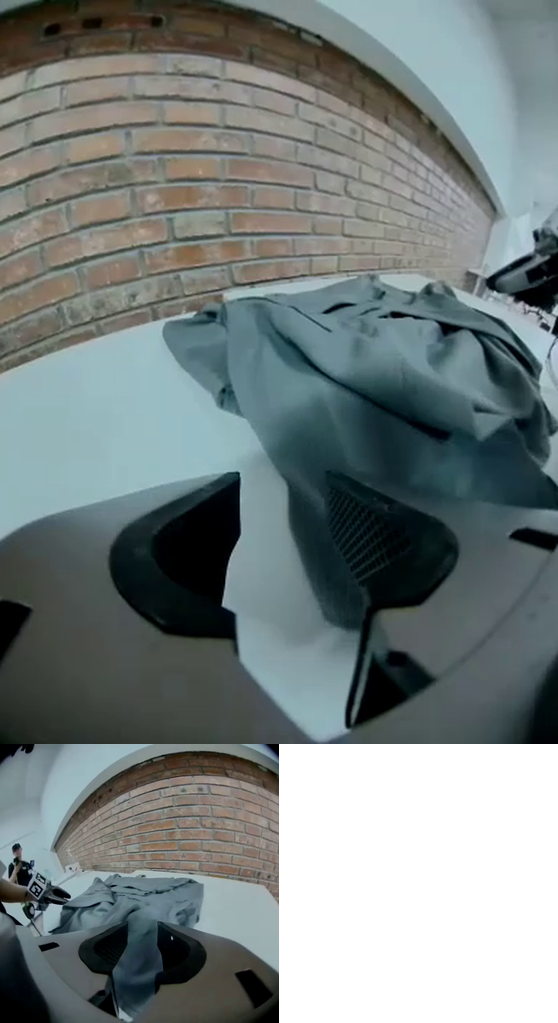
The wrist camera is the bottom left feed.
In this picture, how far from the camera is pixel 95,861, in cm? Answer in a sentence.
Along the camera's viewing axis, pixel 95,861 is 85.0 cm out.
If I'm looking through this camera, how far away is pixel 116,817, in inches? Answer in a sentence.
Relative to the camera, pixel 116,817 sits at a depth of 18.6 in.
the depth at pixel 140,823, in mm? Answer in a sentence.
Along the camera's viewing axis, pixel 140,823 is 433 mm out.
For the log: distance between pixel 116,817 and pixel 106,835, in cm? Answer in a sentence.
The actual distance between pixel 116,817 and pixel 106,835 is close to 18.2 cm.
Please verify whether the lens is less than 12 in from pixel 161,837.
no
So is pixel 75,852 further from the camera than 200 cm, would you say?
no
